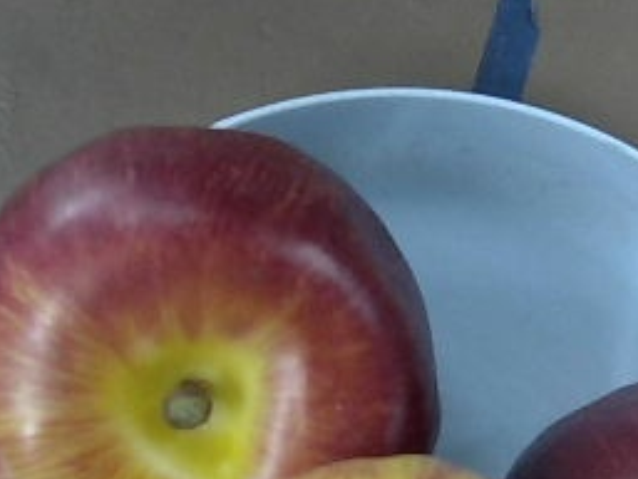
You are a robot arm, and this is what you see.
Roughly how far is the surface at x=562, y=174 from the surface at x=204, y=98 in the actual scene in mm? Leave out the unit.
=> 72
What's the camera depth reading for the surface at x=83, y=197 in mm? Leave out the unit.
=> 166
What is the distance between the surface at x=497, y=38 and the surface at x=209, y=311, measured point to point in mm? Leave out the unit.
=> 99
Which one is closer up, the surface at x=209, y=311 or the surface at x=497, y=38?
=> surface at x=209, y=311
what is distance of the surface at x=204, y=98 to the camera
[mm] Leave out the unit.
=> 232
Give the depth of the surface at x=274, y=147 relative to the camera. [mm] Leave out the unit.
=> 181
